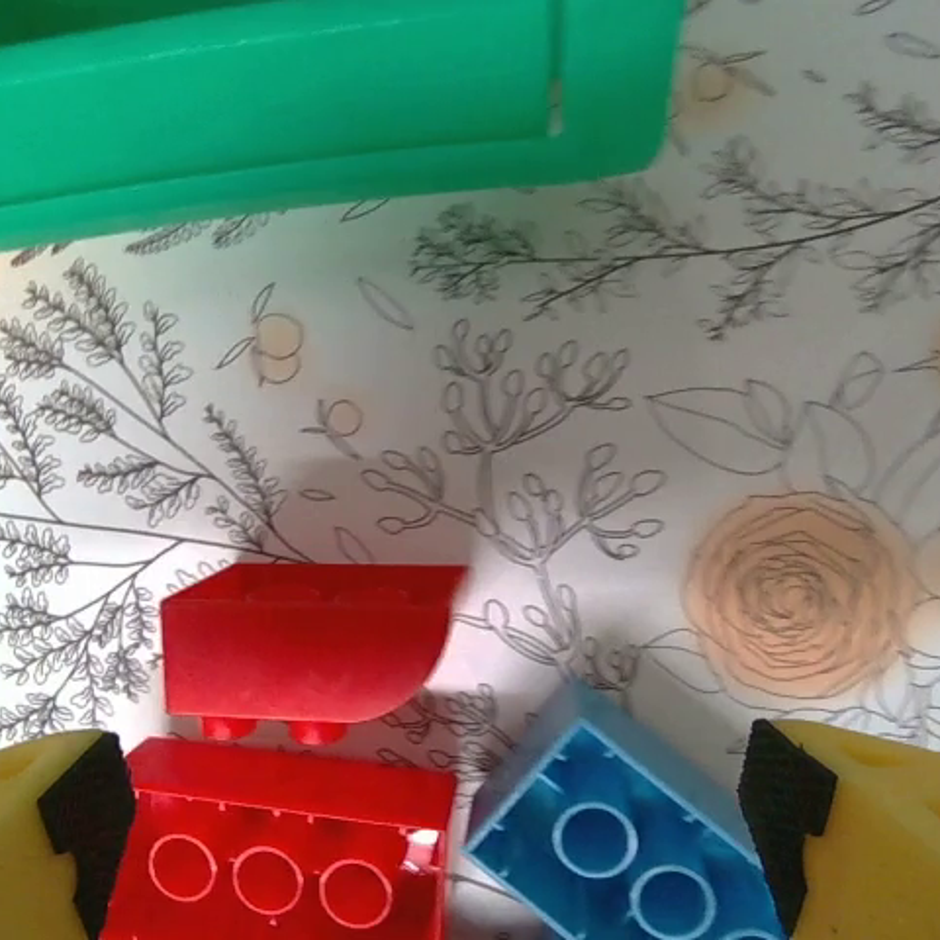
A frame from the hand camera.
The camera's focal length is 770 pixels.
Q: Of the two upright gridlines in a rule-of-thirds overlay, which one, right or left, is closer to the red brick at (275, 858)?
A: left
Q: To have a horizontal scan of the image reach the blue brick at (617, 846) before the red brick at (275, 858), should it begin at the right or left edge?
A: right
